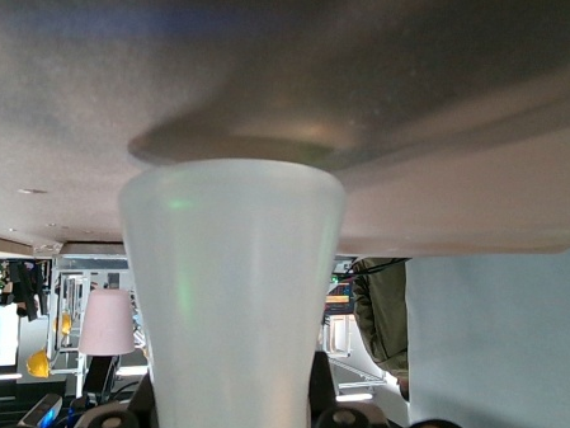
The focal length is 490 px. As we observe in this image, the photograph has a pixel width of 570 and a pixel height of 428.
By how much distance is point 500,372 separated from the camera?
1703mm

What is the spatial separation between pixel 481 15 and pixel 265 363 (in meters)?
0.092

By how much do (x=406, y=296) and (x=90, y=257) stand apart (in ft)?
6.035

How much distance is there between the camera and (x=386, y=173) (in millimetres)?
167

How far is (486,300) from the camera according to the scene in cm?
177.2

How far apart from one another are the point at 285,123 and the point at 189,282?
45 millimetres

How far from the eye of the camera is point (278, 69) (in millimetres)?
80

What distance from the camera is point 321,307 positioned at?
0.462ft

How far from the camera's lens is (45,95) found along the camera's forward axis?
0.307 ft

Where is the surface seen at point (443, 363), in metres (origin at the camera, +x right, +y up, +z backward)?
(0.632, -0.597, -1.992)

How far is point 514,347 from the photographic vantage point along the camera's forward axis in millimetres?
1652

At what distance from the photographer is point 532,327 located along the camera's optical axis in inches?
62.49

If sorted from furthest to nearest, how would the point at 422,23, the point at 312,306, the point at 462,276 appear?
the point at 462,276, the point at 312,306, the point at 422,23

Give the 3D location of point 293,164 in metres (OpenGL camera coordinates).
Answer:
(0.002, 0.013, -0.124)

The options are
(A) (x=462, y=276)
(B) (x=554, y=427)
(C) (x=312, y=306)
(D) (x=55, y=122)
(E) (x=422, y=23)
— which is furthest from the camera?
(A) (x=462, y=276)

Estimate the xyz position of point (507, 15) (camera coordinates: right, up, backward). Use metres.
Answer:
(0.029, 0.026, -0.063)

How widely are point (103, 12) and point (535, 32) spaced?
0.191ft

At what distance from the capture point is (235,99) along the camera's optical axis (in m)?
0.095

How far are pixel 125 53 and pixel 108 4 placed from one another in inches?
0.58

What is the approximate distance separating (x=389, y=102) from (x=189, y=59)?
0.040m

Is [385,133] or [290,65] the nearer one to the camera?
[290,65]

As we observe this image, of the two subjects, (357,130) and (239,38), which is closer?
(239,38)
